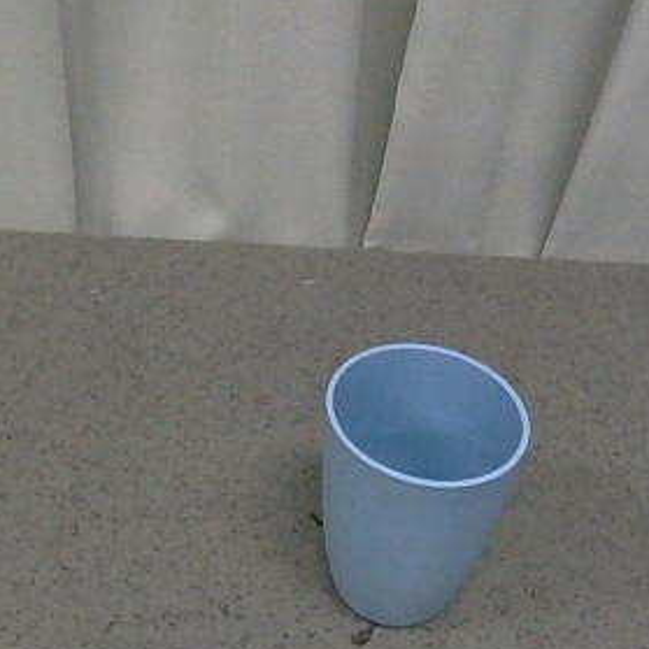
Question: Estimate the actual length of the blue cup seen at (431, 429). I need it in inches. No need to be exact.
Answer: roughly 4 in

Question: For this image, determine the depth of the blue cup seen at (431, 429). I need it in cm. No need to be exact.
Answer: roughly 41 cm

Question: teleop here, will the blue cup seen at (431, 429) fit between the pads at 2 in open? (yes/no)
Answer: no

